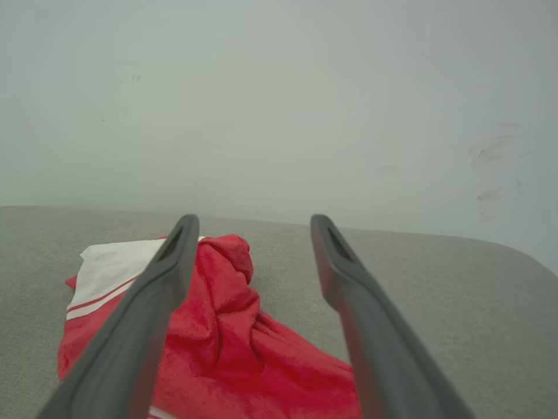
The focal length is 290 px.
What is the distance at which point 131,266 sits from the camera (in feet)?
0.974

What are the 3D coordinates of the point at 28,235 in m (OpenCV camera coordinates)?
(-0.419, 0.045, 0.429)

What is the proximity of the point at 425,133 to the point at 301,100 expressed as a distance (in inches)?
9.92

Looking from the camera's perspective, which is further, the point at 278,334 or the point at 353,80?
the point at 353,80

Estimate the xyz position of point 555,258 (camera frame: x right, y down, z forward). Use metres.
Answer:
(0.604, 0.108, 0.650)

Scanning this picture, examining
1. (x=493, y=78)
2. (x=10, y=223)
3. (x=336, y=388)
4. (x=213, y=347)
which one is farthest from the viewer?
(x=493, y=78)

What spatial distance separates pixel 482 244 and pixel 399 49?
0.371 metres

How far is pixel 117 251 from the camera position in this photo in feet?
1.007

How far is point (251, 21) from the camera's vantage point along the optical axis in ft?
1.759

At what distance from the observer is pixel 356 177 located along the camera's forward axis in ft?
2.069

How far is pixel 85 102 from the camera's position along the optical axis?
632 mm

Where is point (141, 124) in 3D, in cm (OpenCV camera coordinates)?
(-32.4, -20.2, 63.7)

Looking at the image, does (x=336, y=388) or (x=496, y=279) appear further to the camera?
(x=496, y=279)

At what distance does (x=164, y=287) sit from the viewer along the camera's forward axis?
77 millimetres

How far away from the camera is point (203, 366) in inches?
8.56

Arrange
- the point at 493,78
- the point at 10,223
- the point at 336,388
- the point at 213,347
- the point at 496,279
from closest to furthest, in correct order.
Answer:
the point at 336,388, the point at 213,347, the point at 496,279, the point at 10,223, the point at 493,78

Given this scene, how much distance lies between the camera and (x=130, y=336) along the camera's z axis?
0.204 ft

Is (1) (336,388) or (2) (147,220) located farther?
(2) (147,220)

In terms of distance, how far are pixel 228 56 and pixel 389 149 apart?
38.1 cm

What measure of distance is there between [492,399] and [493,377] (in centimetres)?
2.3

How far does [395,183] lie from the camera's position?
2.055ft

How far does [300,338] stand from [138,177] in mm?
611

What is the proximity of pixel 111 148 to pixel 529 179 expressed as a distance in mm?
927
